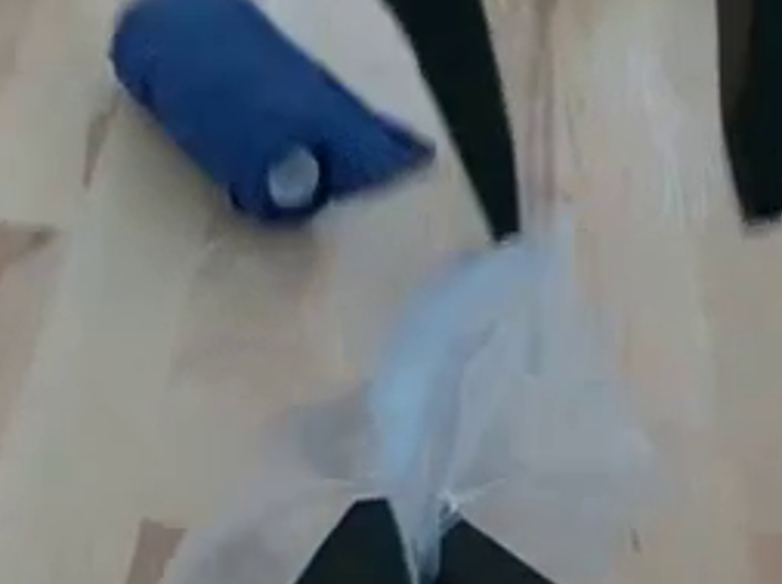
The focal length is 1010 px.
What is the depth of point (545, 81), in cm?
41.7
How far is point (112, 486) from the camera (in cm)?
28.3
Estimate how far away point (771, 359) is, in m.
0.341
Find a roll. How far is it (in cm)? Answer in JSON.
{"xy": [248, 106], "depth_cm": 32.4}
